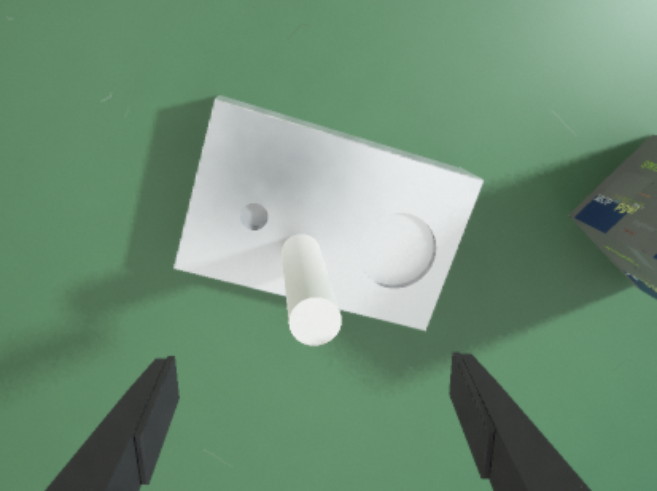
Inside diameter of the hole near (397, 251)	0.03 m
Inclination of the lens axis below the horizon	72 degrees
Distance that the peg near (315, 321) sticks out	0.06 m
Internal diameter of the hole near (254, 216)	0.01 m
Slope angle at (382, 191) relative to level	0 degrees
